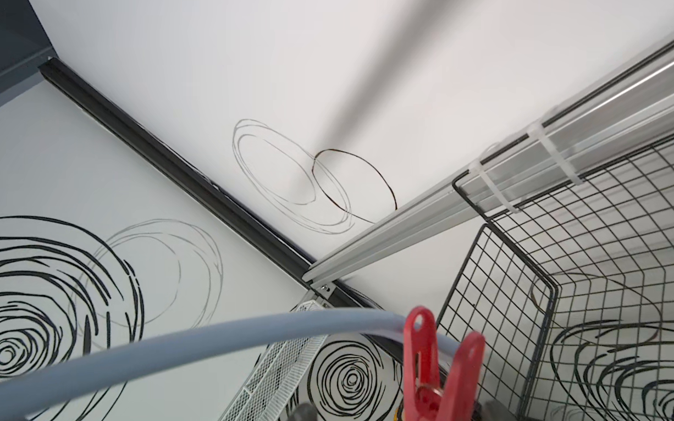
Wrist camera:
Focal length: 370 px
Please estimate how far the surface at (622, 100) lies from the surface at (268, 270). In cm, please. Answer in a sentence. The distance of the surface at (622, 100) from the surface at (268, 270) is about 61.6 centimeters.
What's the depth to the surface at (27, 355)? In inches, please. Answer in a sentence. Looking through the camera, the surface at (27, 355) is about 23.0 inches away.
